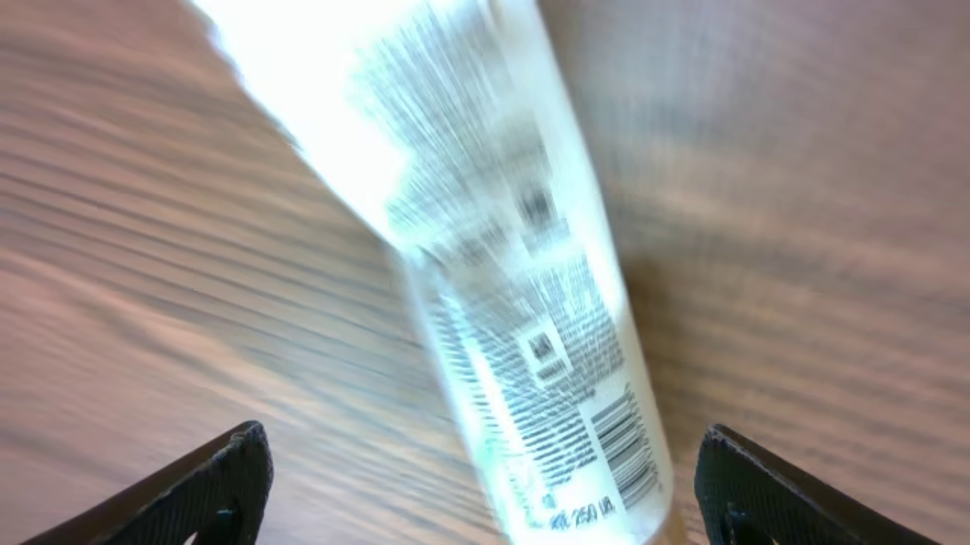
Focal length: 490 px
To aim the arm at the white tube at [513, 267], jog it 1 centimeter right and 3 centimeters up.
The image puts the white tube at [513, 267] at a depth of 10 centimeters.
